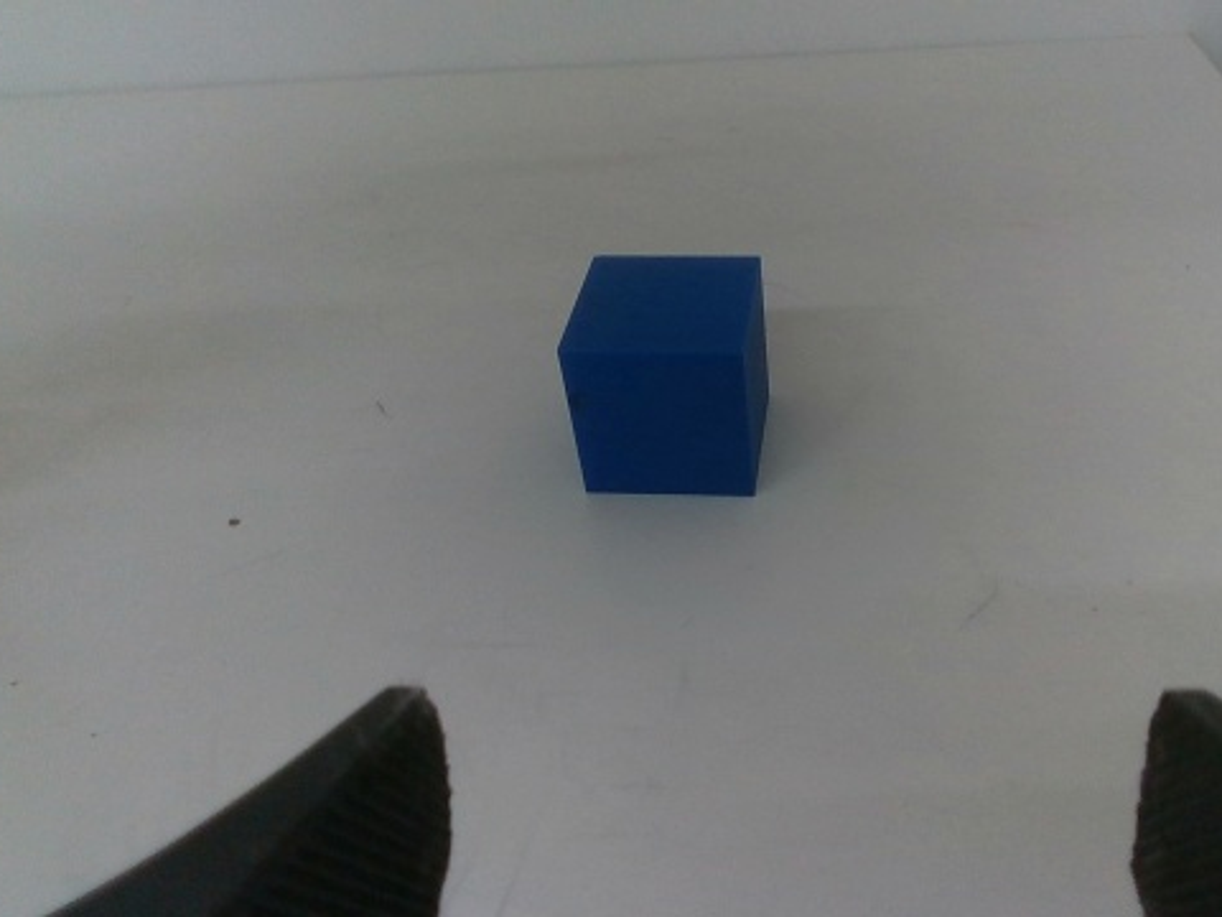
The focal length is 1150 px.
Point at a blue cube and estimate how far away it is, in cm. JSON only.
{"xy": [665, 370], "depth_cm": 31.0}
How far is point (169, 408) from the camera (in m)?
0.390
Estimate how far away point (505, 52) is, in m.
0.612
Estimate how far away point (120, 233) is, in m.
0.499
